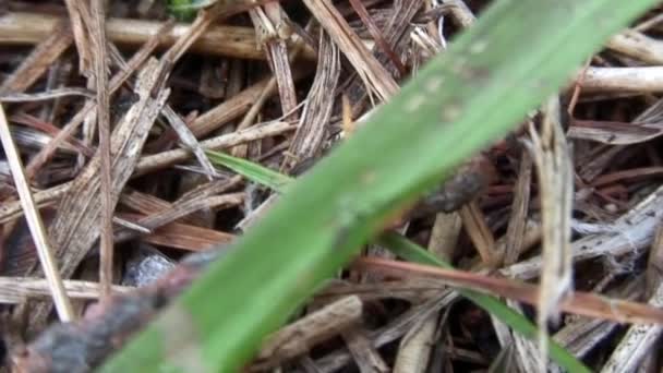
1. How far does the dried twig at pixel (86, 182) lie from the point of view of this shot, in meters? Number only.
0.183
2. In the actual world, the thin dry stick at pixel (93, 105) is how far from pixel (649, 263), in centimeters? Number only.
8.1
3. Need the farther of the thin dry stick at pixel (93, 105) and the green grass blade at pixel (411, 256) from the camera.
thin dry stick
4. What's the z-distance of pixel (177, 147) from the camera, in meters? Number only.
0.188
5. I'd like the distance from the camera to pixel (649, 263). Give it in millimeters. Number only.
175
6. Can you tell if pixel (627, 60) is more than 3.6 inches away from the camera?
yes
